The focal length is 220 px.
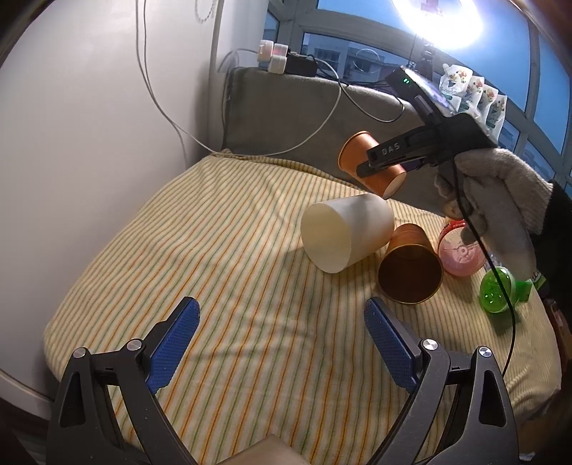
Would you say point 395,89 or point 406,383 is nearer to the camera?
point 406,383

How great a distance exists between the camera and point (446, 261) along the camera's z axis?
0.252 meters

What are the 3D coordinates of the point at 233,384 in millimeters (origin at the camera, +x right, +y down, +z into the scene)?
(-35, 106, 132)

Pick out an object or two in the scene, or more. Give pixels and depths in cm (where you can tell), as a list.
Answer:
- white cup [343,234]: 19.5 cm
- grey padded backrest [304,114]: 39.4 cm
- pink-lidded container [461,250]: 22.9 cm
- white wall [89,143]

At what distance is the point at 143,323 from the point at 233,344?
82 millimetres

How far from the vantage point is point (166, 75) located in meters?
0.261

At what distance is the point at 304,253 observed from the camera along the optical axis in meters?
0.252

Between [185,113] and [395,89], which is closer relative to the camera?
[395,89]

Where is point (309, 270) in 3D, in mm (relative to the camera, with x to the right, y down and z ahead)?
(30, 35, 231)

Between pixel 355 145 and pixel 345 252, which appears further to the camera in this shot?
pixel 355 145

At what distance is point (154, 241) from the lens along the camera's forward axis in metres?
0.227

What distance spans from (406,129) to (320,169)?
0.208m

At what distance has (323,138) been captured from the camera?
1.353 ft

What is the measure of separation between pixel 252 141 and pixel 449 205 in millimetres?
405

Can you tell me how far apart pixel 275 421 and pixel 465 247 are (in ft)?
0.984

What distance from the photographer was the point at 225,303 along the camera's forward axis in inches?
7.31

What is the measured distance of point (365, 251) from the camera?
0.213 meters

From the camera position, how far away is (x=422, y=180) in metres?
0.408
